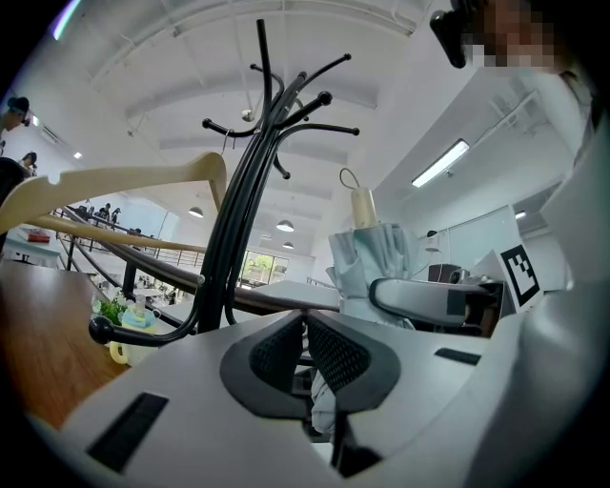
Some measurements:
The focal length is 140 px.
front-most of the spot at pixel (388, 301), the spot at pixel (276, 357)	The spot at pixel (276, 357).
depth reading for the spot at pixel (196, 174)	6 in.
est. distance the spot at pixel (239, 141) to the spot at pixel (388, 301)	144 in.
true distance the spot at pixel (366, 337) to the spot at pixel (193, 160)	10 in.
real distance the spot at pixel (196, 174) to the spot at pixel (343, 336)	9 in.
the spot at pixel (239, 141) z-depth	103 in.
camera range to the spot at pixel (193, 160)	6 in.
